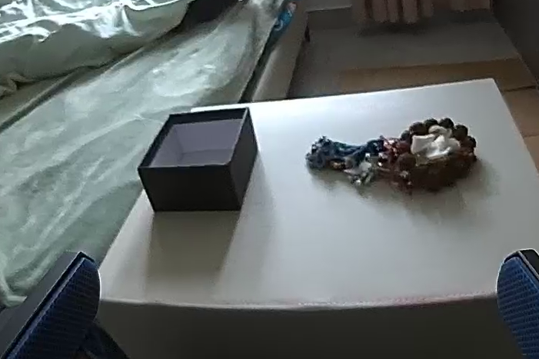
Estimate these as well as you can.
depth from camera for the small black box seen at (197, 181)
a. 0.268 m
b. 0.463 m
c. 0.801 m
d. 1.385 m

b.

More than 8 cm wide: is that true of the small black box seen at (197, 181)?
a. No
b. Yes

b.

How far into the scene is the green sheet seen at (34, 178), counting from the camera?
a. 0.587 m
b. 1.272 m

a.

